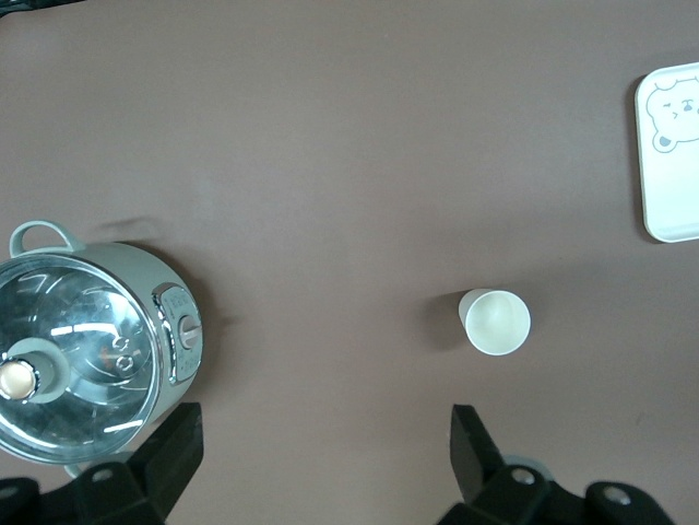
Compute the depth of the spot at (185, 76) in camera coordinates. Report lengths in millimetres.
roughly 555 millimeters
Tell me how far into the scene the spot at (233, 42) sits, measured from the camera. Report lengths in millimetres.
roughly 549 millimeters
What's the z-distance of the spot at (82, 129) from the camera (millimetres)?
roughly 566 millimeters
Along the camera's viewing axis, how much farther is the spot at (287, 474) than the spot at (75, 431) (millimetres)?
roughly 135 millimeters
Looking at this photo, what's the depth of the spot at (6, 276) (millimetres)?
roughly 453 millimeters
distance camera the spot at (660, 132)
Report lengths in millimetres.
roughly 545 millimeters
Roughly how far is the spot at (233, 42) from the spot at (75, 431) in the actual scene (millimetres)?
roughly 511 millimeters
